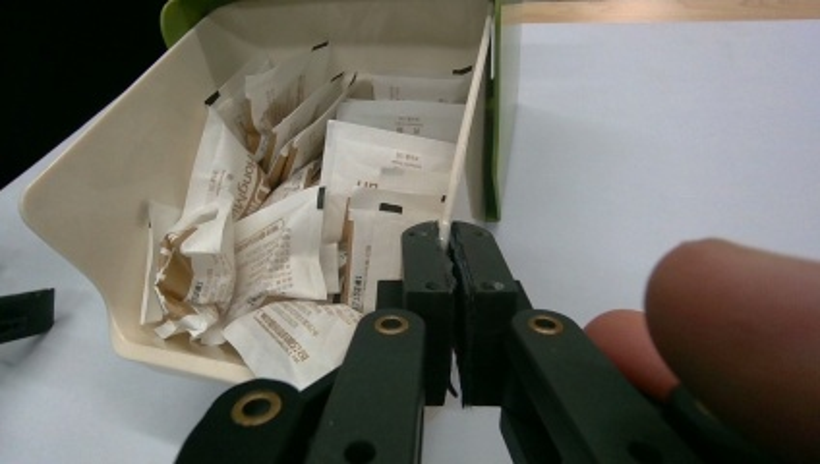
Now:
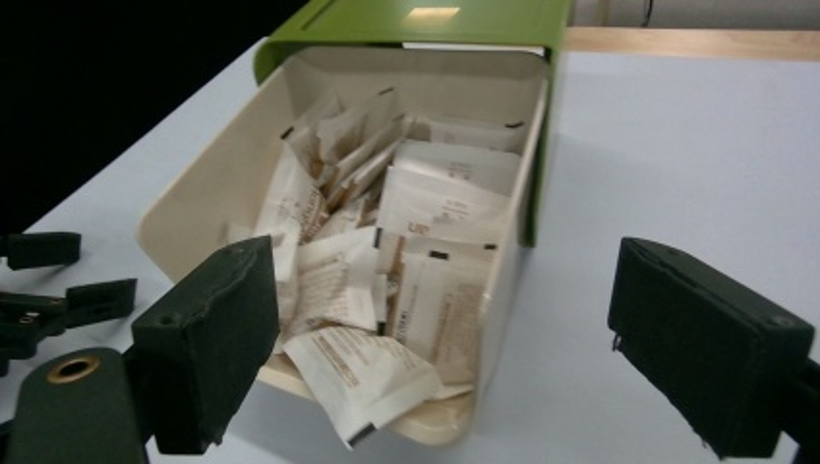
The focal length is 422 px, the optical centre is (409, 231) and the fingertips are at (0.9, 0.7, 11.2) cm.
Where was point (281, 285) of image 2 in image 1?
[212, 260]
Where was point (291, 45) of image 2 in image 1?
[203, 3]
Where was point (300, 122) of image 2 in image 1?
[226, 88]
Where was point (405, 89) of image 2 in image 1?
[341, 44]
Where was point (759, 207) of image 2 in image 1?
[727, 164]
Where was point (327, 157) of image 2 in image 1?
[262, 123]
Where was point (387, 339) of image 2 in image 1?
[340, 307]
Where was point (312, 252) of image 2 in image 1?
[250, 225]
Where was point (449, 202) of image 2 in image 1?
[399, 155]
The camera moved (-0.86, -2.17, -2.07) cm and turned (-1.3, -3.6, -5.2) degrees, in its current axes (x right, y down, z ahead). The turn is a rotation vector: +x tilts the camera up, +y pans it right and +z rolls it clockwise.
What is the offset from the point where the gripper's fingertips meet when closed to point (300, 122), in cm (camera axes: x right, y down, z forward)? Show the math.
Match in image 1: (226, 88)
Lens distortion: small
Without the rotation = (226, 88) rotated by (1.3, 3.6, 5.2) degrees = (269, 66)
Shift in y = 66 − 122 = -56 px
Pixels from centre = 66 − 231 = -165 px
Depth = (focal length × move down − pixels from centre × move ahead) ÷ shift = (422 × (-2.17) − (-165) × (-2.07)) ÷ (-56) = (-915.74 − 341.55) ÷ (-56) = -1257.29 ÷ (-56) = 22.5 cm
Right of the camera = (x − centre x) × depth ÷ focal length = (300 − 409) × 22.5 ÷ 422 = -5.8 cm
Down from the camera = (y − centre y) × depth ÷ focal length = (122 − 231) × 22.5 ÷ 422 = -5.8 cm
From the fingertips = (right, down, depth) − fingertips = (-5.8, -5.8, 22.5) − (0.9, 0.7, 11.2) = (-6.7, -6.5, 11.3) cm
If I closed now, would that point be between the fingertips? no
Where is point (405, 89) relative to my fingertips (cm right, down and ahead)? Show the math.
Match in image 1: (341, 44)
Lens distortion: small
Without the rotation = (341, 44) rotated by (1.3, 3.6, 5.2) degrees = (385, 30)
Shift in y = 30 − 89 = -59 px
Pixels from centre = 30 − 231 = -201 px
Depth = (focal length × move down − pixels from centre × move ahead) ÷ shift = (422 × (-2.17) − (-201) × (-2.07)) ÷ (-59) = (-915.74 − 416.07) ÷ (-59) = -1331.81 ÷ (-59) = 22.6 cm
Right of the camera = (x − centre x) × depth ÷ focal length = (405 − 409) × 22.6 ÷ 422 = -0.2 cm
Down from the camera = (y − centre y) × depth ÷ focal length = (89 − 231) × 22.6 ÷ 422 = -7.6 cm
From the fingertips = (right, down, depth) − fingertips = (-0.2, -7.6, 22.6) − (0.9, 0.7, 11.2) = (-1.1, -8.3, 11.4) cm
If I closed now, would that point be between the fingertips? no
